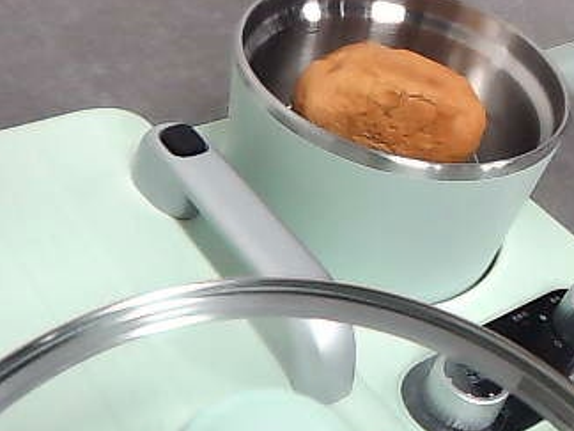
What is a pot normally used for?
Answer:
It is normally used for cooking food.
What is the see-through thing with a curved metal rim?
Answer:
It is a glass lid.
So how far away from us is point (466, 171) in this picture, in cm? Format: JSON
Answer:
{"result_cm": 33.0}
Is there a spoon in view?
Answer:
No, there is no spoon in view.
